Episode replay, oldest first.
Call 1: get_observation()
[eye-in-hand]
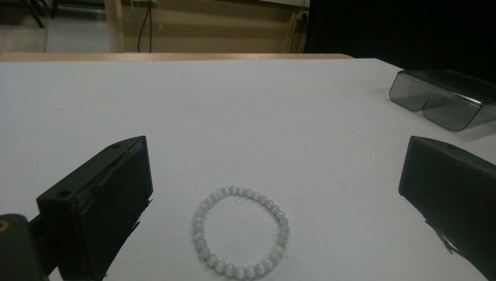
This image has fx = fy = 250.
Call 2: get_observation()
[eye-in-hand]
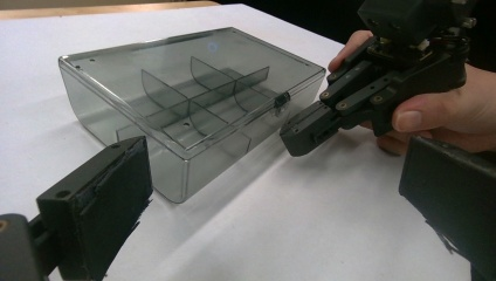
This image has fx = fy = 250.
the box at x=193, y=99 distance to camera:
201 mm
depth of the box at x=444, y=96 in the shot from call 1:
339 mm
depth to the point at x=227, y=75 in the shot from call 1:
393 mm
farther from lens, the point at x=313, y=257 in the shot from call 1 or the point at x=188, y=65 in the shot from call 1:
The point at x=188, y=65 in the shot from call 1
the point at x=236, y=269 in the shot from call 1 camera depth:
139 mm
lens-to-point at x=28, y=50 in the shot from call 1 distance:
2007 mm
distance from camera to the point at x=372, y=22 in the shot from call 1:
1205 mm
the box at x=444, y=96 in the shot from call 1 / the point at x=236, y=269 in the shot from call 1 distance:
362 mm
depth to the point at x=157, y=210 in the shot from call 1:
162 mm
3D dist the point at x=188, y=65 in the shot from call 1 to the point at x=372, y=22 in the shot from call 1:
1148 mm
